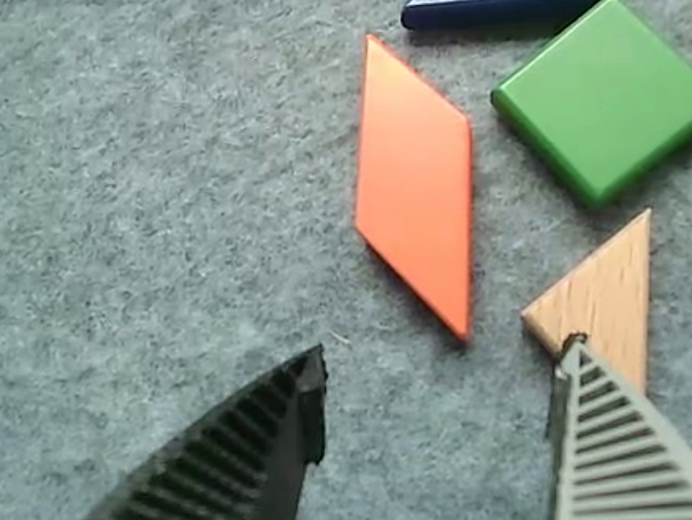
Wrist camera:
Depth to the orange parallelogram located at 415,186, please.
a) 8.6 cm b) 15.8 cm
b)
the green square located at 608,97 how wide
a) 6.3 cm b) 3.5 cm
b)
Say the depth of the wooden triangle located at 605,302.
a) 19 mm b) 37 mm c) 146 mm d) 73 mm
c)
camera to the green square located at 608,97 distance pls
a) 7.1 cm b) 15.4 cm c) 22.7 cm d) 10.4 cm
b)
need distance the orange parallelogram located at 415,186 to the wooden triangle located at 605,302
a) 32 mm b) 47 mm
b)
